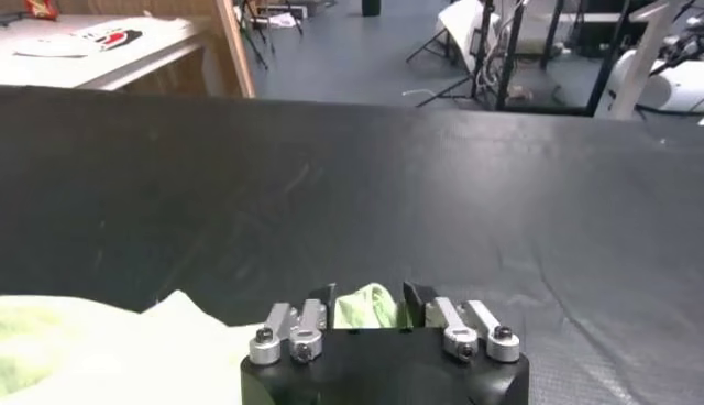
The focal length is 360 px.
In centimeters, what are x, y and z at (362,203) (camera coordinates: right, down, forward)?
(0.8, -0.5, 33.0)

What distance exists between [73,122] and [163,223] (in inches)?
12.28

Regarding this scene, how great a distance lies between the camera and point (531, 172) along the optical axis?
356 millimetres

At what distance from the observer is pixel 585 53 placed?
10.143 feet

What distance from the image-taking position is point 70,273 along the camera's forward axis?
0.279m

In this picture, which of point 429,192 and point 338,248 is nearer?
point 338,248

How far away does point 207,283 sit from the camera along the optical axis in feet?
0.870

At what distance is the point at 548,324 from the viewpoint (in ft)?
0.747

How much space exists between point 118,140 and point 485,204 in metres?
0.439

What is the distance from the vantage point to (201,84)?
1.149m

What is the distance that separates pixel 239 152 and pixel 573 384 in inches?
14.43

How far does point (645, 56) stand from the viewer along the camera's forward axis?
1.235m

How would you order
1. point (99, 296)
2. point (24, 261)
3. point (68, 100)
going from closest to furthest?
1. point (99, 296)
2. point (24, 261)
3. point (68, 100)

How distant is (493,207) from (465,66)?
9.829 feet

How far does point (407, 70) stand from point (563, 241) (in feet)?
9.586

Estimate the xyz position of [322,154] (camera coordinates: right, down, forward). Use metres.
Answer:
(-0.034, -0.058, 0.398)

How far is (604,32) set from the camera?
3.105 m

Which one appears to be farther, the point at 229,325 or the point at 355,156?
the point at 355,156

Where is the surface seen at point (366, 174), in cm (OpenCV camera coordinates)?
(1.3, -3.4, 36.5)

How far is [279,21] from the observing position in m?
4.370

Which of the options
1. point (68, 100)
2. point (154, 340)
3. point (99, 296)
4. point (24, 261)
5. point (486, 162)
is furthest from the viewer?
point (68, 100)

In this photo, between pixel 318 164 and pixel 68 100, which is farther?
pixel 68 100

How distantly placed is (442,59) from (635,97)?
2035 mm
